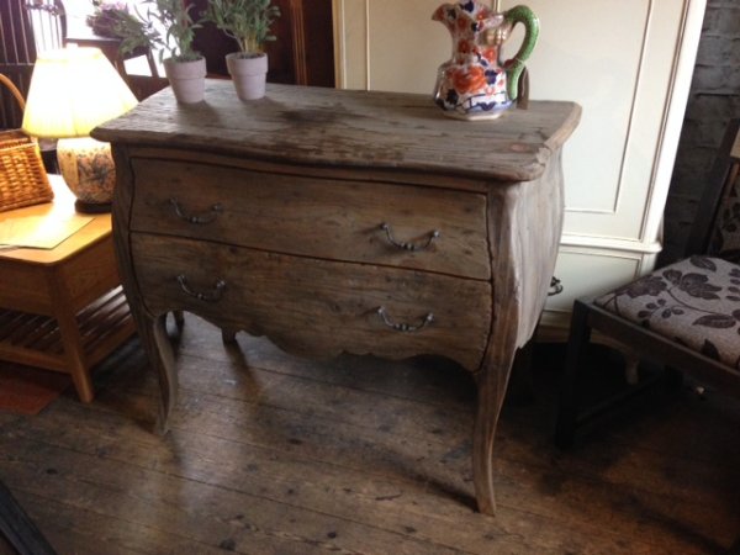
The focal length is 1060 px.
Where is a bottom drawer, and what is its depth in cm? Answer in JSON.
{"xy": [317, 300], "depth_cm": 243.5}
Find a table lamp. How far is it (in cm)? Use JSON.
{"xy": [75, 115], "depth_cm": 289.5}
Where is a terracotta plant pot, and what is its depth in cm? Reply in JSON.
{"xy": [248, 74], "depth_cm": 260.7}
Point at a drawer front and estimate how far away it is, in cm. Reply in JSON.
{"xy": [313, 215], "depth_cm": 235.1}
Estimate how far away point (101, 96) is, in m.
2.929
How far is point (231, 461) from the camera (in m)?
2.759
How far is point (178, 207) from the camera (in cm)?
245.9
